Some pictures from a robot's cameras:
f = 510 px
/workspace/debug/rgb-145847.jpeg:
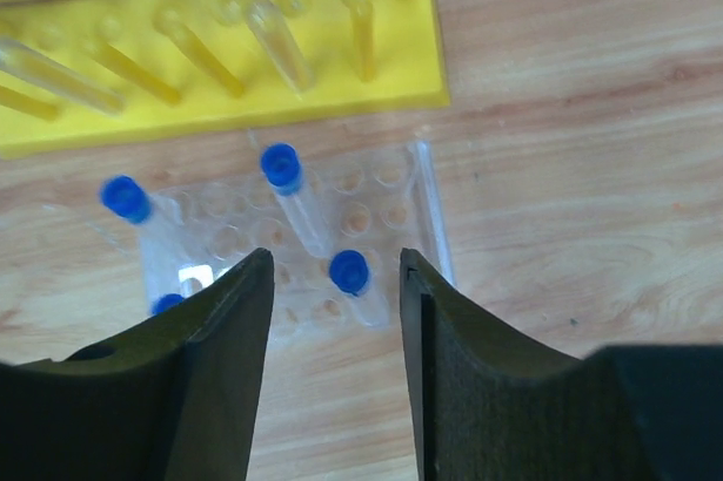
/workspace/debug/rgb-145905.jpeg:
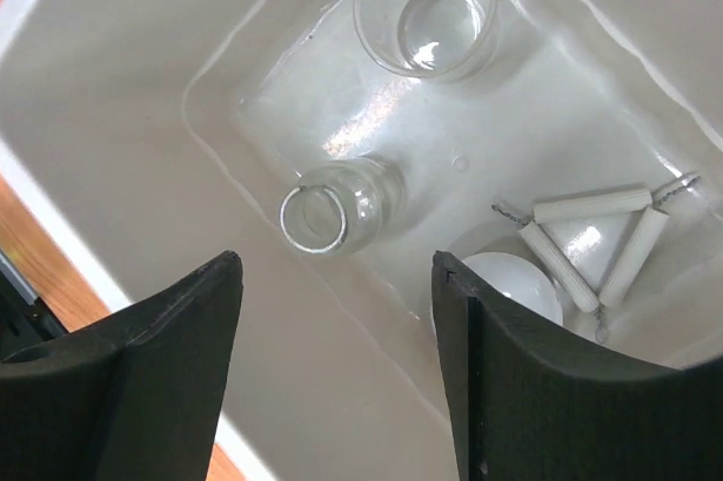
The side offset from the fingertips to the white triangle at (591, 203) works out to 5.0 in right.
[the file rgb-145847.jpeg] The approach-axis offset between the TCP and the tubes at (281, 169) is 1.3 in.
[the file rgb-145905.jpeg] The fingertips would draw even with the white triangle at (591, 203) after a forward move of 3.3 in.
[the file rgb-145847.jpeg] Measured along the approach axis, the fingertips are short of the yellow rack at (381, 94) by 4.4 in.
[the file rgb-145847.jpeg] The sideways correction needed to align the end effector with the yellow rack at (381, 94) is 0.7 in right.
